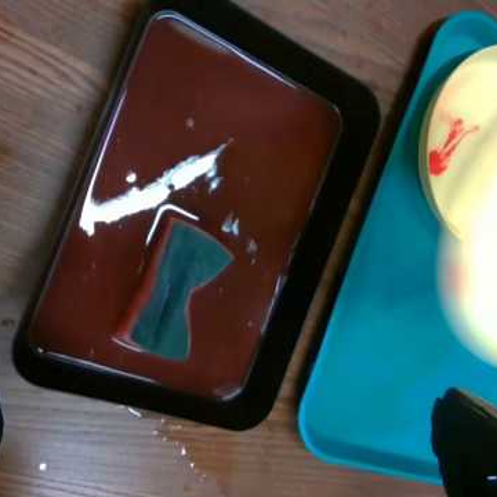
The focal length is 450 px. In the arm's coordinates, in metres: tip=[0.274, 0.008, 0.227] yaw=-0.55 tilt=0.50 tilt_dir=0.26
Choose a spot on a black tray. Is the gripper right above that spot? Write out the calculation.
Black tray: at (236, 413)
Spot straight below the gripper: (100, 264)
Error right in the image ~ 0.099 m
Error up in the image ~ -0.119 m
Image right, in the arm's axes = (cos(yaw), sin(yaw)) = (cos(-0.55), sin(-0.55)) = (0.853, -0.523)
Image up, in the arm's axes = (-sin(yaw), cos(yaw)) = (0.523, 0.853)
Move = error right * image right + error up * image up = 0.099 * (0.853, -0.523) + (-0.119) * (0.523, 0.853) = (0.022, -0.153) m
New position = tip + move = (0.274, 0.008) + (0.022, -0.153) = (0.296, -0.145) m
Length of the move = sqrt(0.022**2 + (-0.153)**2) = 0.155 m
Lined up (within 0.02 m)? 0.155 >= 0.02, so no
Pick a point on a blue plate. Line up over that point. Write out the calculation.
Blue plate: at (392, 359)
Spot straight below the gripper: (100, 264)
Error right in the image ~ 0.261 m
Error up in the image ~ -0.100 m
Image right, in the arm's axes = (cos(yaw), sin(yaw)) = (cos(-0.55), sin(-0.55)) = (0.853, -0.523)
Image up, in the arm's axes = (-sin(yaw), cos(yaw)) = (0.523, 0.853)
Move = error right * image right + error up * image up = 0.261 * (0.853, -0.523) + (-0.100) * (0.523, 0.853) = (0.170, -0.222) m
New position = tip + move = (0.274, 0.008) + (0.170, -0.222) = (0.444, -0.214) m
Length of the move = sqrt(0.170**2 + (-0.222)**2) = 0.280 m
Lined up before the move (within 0.02 m)? 0.280 >= 0.02, so no
